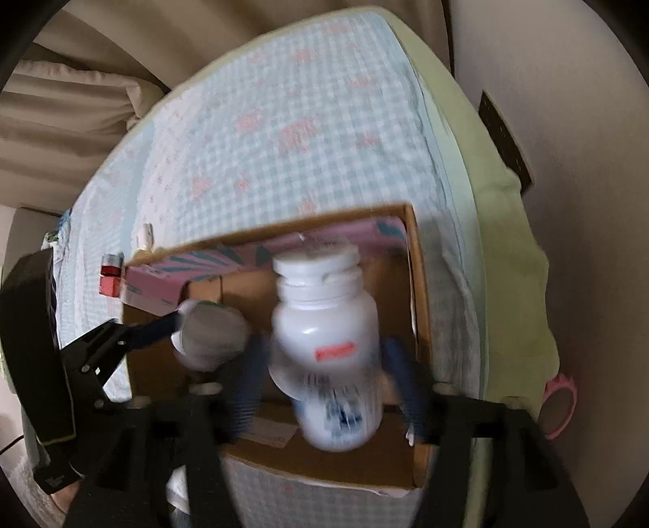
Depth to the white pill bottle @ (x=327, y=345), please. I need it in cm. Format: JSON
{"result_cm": 8.4}
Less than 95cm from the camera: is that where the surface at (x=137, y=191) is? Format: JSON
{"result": true}
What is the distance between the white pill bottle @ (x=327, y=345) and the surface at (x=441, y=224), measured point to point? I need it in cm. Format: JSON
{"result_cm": 16.9}
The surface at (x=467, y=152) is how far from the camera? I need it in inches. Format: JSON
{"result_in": 7.8}
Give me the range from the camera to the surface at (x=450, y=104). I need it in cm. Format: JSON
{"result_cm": 21.1}
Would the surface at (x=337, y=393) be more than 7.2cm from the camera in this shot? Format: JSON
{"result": true}
